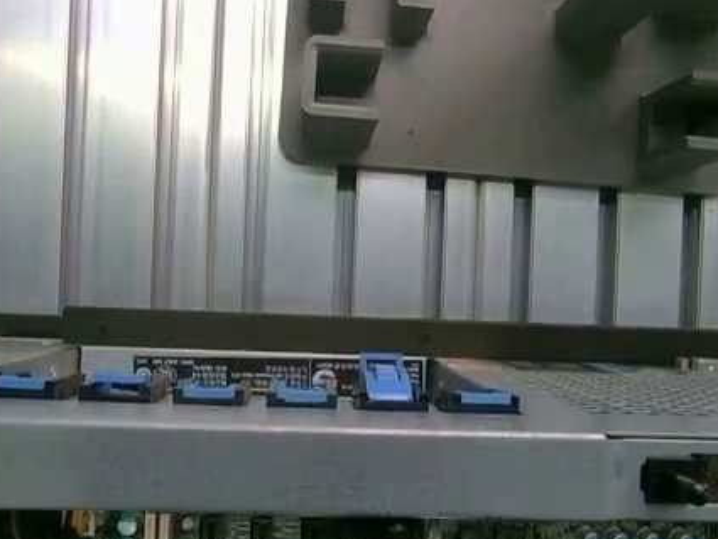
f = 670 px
Question: How far is it from point column 93, row 509 over to point column 386, row 480 (inches)?
Answer: Around 2.1 inches.

Question: So which is further, point column 193, row 154 or point column 386, row 480?
Answer: Point column 193, row 154.

Question: How far is point column 659, row 402 to point column 595, row 318 (inches)?
Answer: Around 5.1 inches.

